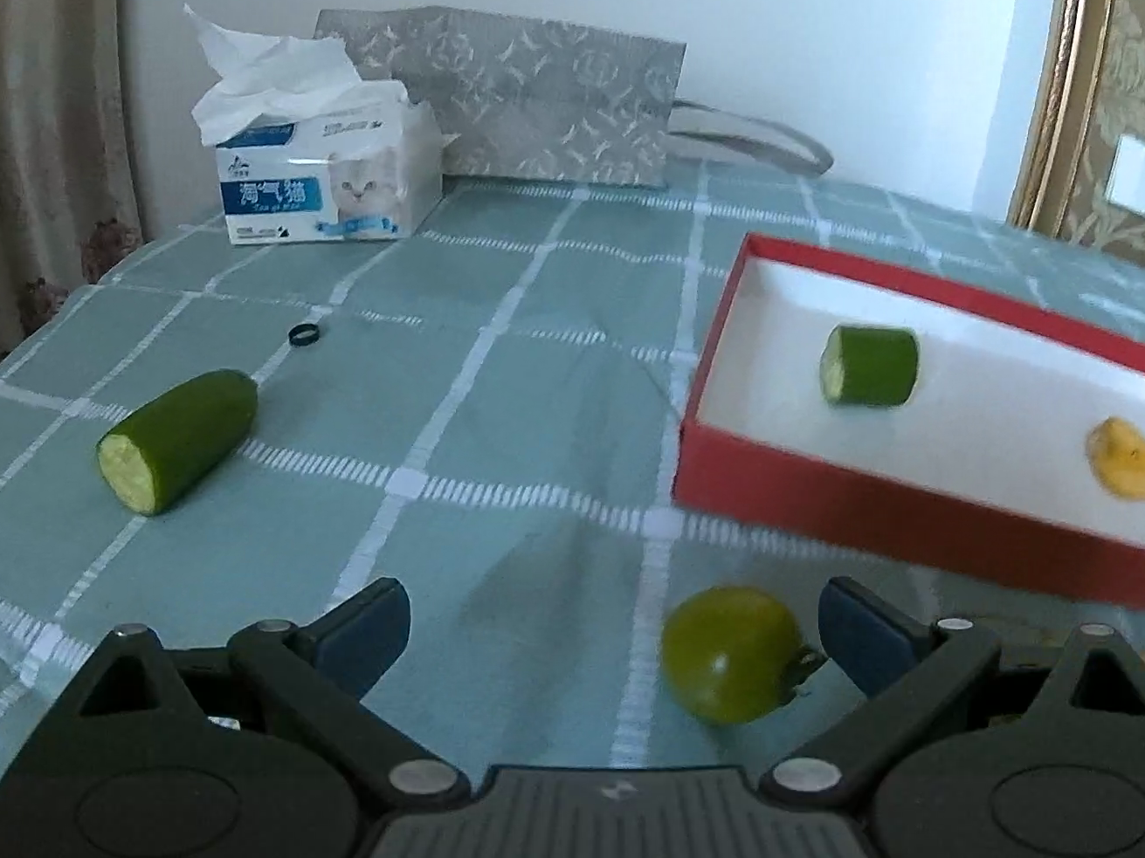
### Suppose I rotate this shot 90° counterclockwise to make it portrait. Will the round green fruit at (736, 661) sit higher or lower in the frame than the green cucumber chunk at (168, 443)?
Higher

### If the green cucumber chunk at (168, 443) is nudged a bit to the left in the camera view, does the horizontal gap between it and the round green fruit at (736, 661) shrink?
No

